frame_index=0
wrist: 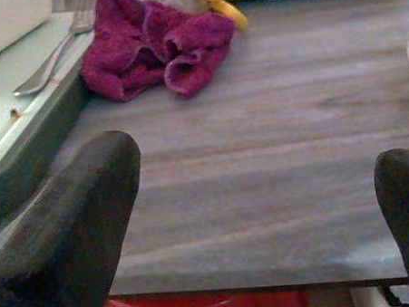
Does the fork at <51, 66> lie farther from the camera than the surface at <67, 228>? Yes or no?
yes
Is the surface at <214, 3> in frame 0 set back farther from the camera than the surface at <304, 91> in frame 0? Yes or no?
yes
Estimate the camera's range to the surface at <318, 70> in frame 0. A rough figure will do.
27 cm
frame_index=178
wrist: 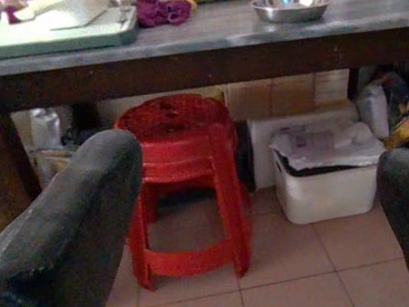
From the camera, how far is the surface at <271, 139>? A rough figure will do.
118 cm
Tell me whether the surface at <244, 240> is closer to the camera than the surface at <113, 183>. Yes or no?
no
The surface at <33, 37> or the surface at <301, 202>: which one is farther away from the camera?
the surface at <301, 202>
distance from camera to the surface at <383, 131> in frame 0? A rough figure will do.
20 cm
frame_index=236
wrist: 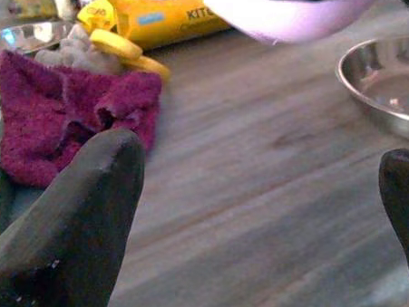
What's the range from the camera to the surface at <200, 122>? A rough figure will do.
28 cm
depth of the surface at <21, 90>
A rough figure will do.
27 cm
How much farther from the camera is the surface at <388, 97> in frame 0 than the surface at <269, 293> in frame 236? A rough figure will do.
7 cm
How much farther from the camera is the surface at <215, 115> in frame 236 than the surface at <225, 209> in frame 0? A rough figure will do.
11 cm
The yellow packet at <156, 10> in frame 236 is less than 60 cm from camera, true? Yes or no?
yes
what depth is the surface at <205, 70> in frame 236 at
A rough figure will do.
36 cm
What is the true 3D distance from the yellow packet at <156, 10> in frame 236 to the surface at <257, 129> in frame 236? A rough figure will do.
20 cm
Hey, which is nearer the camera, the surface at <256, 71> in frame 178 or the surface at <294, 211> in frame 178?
the surface at <256, 71> in frame 178
